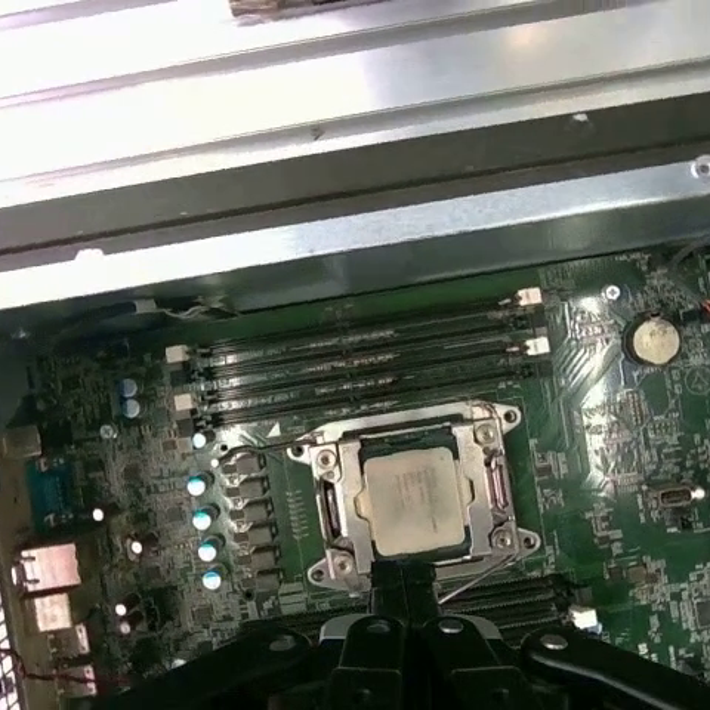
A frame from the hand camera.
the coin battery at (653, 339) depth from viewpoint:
25 cm
